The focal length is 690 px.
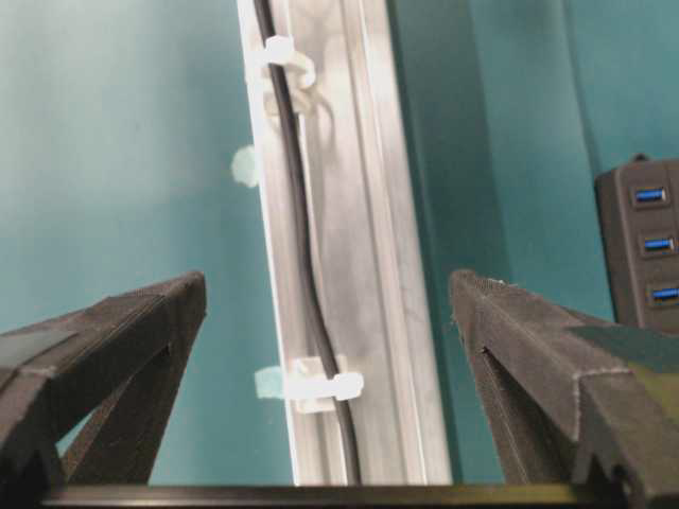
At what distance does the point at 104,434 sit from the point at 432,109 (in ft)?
0.738

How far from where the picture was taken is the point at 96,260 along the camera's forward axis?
0.286 meters

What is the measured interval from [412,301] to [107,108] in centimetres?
15.2

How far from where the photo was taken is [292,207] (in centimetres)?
27.9

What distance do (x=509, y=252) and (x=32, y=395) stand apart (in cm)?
24.7

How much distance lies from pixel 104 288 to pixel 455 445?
0.160 meters

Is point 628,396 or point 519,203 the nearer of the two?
point 628,396

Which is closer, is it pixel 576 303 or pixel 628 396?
pixel 628 396

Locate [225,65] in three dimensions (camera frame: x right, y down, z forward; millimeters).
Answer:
(-47, -86, 297)

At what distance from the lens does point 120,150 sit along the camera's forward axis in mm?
291

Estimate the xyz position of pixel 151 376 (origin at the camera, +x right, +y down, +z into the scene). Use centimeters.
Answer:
(-3.5, 2.1, 13.0)

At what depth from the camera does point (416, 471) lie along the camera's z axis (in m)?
0.271

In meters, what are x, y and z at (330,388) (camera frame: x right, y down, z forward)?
(-0.002, 0.047, 0.263)

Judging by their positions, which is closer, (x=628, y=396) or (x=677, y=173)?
(x=628, y=396)

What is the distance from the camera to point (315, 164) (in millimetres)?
286

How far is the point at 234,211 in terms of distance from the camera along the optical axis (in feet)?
0.958

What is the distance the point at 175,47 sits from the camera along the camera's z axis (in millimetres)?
297

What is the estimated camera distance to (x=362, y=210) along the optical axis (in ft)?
0.933

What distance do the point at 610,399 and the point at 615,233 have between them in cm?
23.0

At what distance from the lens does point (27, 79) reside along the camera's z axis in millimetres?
292

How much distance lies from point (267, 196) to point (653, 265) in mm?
161
